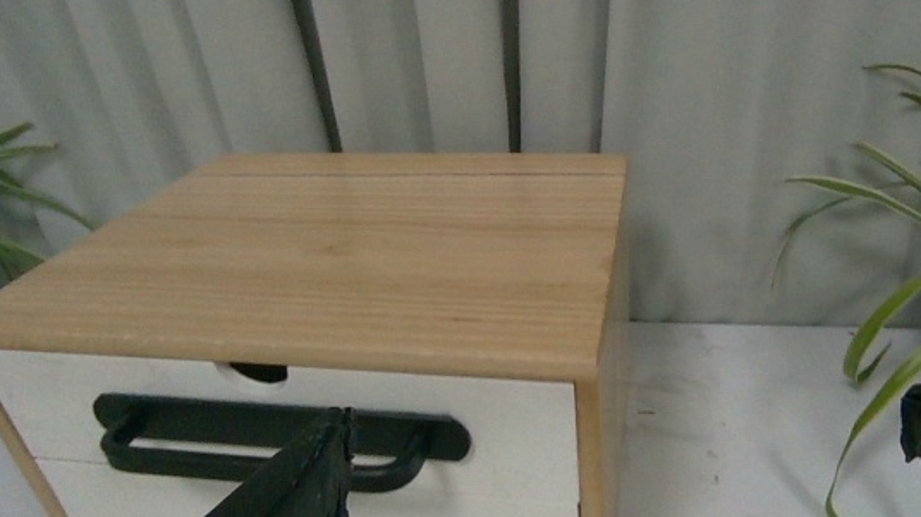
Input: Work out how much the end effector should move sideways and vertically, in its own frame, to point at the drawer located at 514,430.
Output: 1.0 in to the left, 6.6 in down.
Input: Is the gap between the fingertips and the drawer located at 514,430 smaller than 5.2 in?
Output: No.
